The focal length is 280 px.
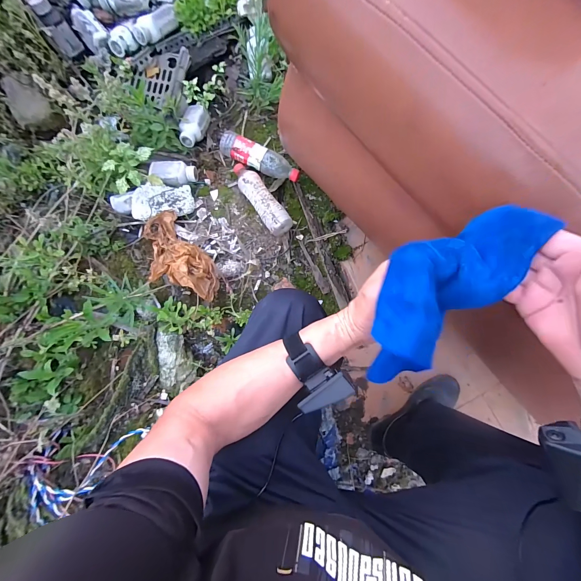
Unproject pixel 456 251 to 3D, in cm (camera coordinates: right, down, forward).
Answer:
(15.7, -3.7, 26.8)

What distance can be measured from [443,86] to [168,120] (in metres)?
0.75

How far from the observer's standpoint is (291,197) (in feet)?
2.69

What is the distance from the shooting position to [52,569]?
0.14m

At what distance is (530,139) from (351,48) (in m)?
0.22

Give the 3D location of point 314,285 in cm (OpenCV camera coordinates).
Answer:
(6.7, -1.4, 79.4)

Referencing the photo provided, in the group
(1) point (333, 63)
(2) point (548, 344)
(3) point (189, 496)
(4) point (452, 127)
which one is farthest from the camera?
(1) point (333, 63)

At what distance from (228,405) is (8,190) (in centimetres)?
86.2

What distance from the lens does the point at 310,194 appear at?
82.2 cm

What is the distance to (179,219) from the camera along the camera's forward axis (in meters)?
0.76

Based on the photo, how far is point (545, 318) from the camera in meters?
0.26

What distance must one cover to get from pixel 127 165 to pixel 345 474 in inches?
35.84

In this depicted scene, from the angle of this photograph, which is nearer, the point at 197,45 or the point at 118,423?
the point at 118,423

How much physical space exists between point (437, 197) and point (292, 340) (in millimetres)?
254

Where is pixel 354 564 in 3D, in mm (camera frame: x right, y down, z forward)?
(54, 235, 243)

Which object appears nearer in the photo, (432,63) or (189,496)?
(189,496)

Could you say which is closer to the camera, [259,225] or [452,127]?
[452,127]

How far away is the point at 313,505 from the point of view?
37.9cm

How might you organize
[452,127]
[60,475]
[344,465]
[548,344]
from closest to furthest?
[548,344] < [452,127] < [60,475] < [344,465]

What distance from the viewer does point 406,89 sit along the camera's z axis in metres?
0.30

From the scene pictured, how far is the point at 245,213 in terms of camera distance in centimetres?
81.7

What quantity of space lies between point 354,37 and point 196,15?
0.73 metres

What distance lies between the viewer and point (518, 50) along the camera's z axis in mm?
257
